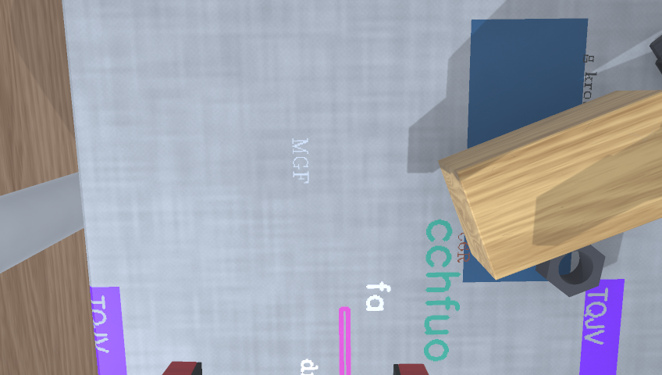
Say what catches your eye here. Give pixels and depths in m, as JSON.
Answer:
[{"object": "nut", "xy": [578, 276], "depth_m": 0.255}, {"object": "block", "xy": [560, 181], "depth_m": 0.215}]

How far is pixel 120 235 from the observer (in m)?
0.257

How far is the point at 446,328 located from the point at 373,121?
112mm

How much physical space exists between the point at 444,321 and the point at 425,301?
0.015 m

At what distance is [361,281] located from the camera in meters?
0.262

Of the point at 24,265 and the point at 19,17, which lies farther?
the point at 24,265

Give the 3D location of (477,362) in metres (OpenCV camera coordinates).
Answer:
(0.076, 0.091, 0.270)

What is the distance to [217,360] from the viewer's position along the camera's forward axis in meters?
0.269

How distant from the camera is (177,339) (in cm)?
26.6

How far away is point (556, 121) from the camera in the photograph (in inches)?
9.16

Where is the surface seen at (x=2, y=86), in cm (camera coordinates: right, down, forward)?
(-66.5, -20.5, 105.6)

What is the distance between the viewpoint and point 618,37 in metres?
0.243

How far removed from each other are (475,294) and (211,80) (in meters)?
0.167

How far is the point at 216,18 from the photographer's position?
23.9cm

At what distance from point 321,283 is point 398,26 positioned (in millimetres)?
129

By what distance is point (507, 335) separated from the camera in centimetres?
26.8

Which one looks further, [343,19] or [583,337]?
[583,337]

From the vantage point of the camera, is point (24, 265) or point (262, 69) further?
point (24, 265)
